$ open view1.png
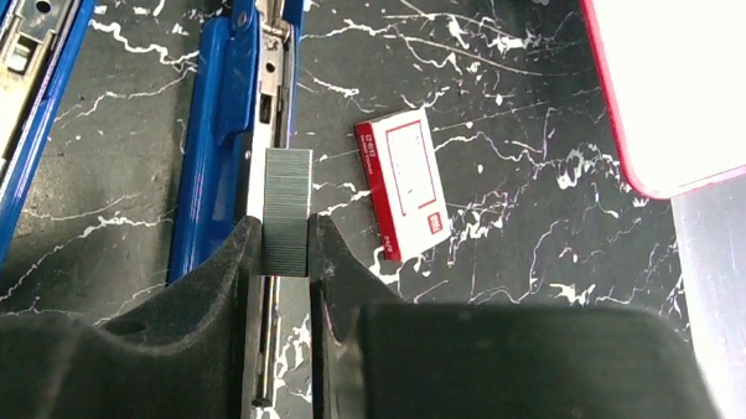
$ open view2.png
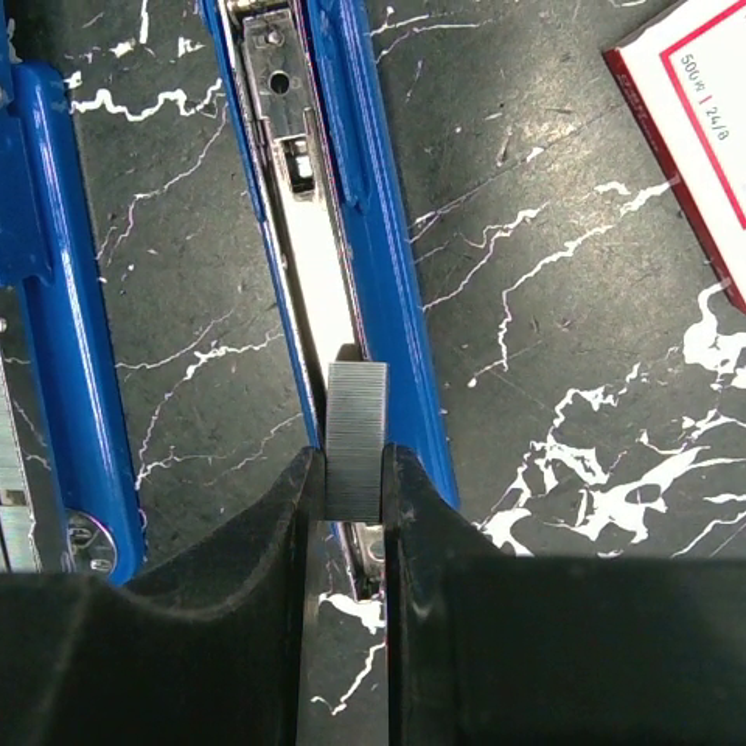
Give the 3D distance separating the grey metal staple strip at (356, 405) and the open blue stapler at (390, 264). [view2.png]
3.6 cm.
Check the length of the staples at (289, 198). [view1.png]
3.4 cm.
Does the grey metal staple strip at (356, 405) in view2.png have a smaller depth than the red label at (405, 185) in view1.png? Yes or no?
Yes.
